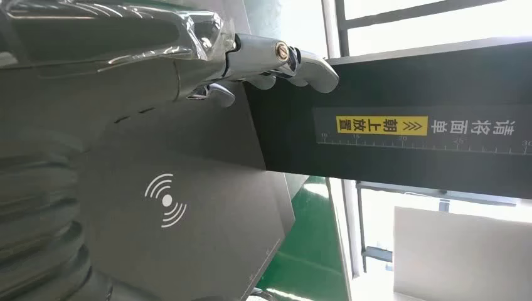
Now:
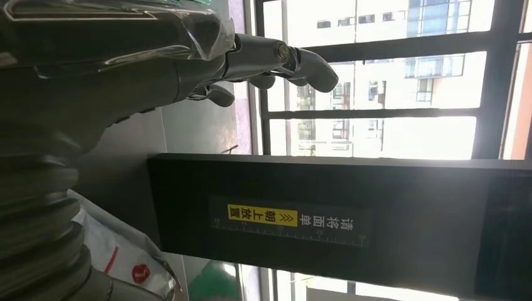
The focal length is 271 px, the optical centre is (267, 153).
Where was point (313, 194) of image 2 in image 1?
[455, 92]
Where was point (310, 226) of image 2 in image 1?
[446, 134]
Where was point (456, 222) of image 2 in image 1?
out of view
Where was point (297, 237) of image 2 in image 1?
[425, 148]
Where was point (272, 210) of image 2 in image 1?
[393, 118]
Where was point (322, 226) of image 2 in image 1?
[464, 132]
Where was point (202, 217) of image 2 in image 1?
[307, 134]
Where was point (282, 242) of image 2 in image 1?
[405, 155]
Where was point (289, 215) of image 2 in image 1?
[416, 122]
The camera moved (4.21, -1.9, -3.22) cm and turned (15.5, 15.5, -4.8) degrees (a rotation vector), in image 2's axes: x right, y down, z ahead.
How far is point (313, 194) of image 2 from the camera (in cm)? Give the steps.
Same point in image 1: (455, 92)
Lens distortion: small
Without the rotation = (455, 92) rotated by (-15.5, -15.5, 4.8) degrees = (360, 180)
Parallax in x = 360 − 313 = 47 px
Pixels from centre = 360 − 267 = 93 px
Depth = (focal length × move right − pixels from centre × move ahead) ÷ parallax = (271 × 4.21 − 93 × (-3.22)) ÷ 47 = (1140.91 − (-299.46)) ÷ 47 = 1440.37 ÷ 47 = 30.6 cm
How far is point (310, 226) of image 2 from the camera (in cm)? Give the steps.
Same point in image 1: (446, 134)
Lens distortion: small
Without the rotation = (446, 134) rotated by (-15.5, -15.5, 4.8) degrees = (355, 217)
Parallax in x = 355 − 310 = 45 px
Pixels from centre = 355 − 267 = 88 px
Depth = (focal length × move right − pixels from centre × move ahead) ÷ parallax = (271 × 4.21 − 88 × (-3.22)) ÷ 45 = (1140.91 − (-283.36)) ÷ 45 = 1424.27 ÷ 45 = 31.7 cm
